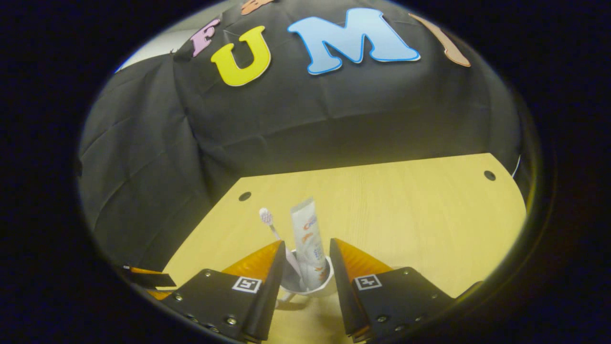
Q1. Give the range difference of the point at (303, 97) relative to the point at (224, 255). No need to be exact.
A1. That's about 14 cm.

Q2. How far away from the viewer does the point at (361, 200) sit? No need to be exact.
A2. 35 cm or so.

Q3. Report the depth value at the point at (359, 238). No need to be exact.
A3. Its depth is about 26 cm.

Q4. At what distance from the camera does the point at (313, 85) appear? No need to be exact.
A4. 39 cm or so.

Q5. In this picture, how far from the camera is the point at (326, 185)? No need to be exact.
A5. The camera is 45 cm from the point at (326, 185).

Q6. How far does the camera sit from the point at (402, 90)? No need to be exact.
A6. 30 cm or so.

